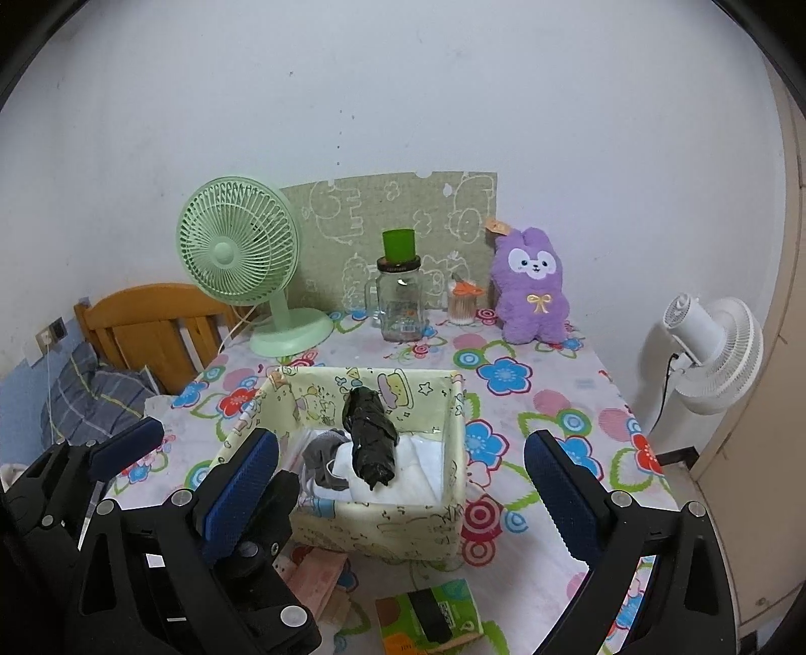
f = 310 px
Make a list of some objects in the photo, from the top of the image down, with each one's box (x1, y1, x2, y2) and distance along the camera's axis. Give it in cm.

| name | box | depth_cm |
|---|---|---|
| green electric fan | [176, 177, 333, 357] | 37.5 |
| purple plush toy | [491, 228, 570, 344] | 48.7 |
| green cup | [382, 229, 416, 264] | 46.2 |
| glass jar | [365, 256, 426, 343] | 49.3 |
| toothpick container | [448, 280, 483, 325] | 54.2 |
| black plastic bundle | [342, 386, 399, 490] | 24.0 |
| gray cloth | [302, 429, 350, 491] | 26.3 |

